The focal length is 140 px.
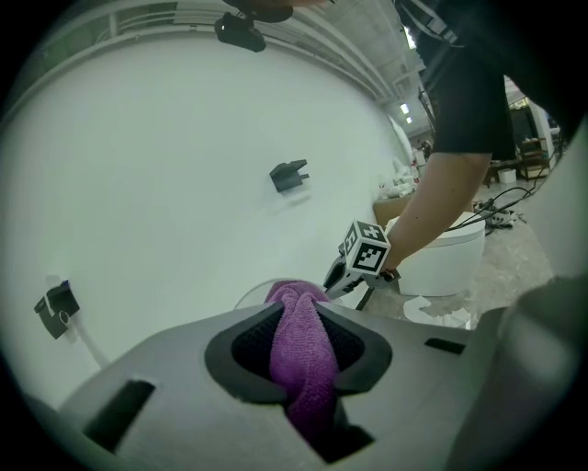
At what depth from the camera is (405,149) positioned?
3.12m

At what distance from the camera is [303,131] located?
0.76m

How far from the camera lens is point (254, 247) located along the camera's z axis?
545mm

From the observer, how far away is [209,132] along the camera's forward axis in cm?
45.9

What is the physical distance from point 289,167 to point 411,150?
5649 mm

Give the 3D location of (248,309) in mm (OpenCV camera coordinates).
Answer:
(-32, 54, 90)

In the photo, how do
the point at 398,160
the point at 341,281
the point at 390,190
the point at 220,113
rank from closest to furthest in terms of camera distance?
the point at 341,281 → the point at 220,113 → the point at 390,190 → the point at 398,160

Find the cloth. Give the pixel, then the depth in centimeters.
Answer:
(300, 354), 6.2 centimeters

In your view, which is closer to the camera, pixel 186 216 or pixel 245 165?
pixel 186 216

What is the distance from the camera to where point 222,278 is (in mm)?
466

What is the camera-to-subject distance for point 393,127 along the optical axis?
110.65 inches

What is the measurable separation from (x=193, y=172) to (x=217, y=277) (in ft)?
1.31

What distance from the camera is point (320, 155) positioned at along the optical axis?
820 mm

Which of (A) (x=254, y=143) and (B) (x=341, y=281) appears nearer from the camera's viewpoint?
(B) (x=341, y=281)

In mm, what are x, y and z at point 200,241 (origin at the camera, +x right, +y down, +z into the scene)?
(-324, 24, 436)

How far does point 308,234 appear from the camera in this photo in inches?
27.81

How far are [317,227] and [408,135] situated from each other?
591.0cm

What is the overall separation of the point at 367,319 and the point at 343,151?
121.8cm
